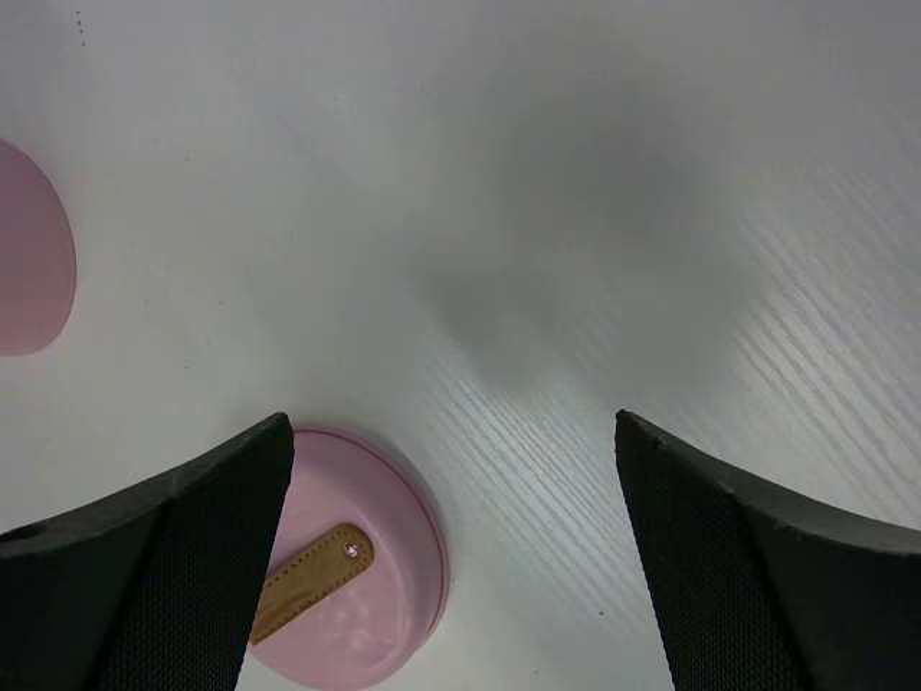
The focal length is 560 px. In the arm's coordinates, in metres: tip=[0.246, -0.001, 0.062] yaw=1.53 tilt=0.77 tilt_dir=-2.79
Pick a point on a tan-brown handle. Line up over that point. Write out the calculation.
Tan-brown handle: pixel (340, 554)
Where the gripper would land: (505, 381)
Gap right in the image ≈ -0.055 m
Gap up in the image ≈ -0.063 m
Image right, in the arm's axes = (cos(yaw), sin(yaw)) = (cos(1.53), sin(1.53)) = (0.041, 0.999)
Image up, in the arm's axes = (-sin(yaw), cos(yaw)) = (-0.999, 0.041)
Move = gap right × image right + gap up × image up = -0.055 × (0.041, 0.999) + (-0.063) × (-0.999, 0.041) = (0.061, -0.058) m
Goal = tip + move = (0.246, -0.001) + (0.061, -0.058) = (0.307, -0.059) m
Distance to move = √(0.061² + (-0.058)²) = 0.084 m
Lined up to begin with (within 0.02 m)? 0.084 ≥ 0.02, so no
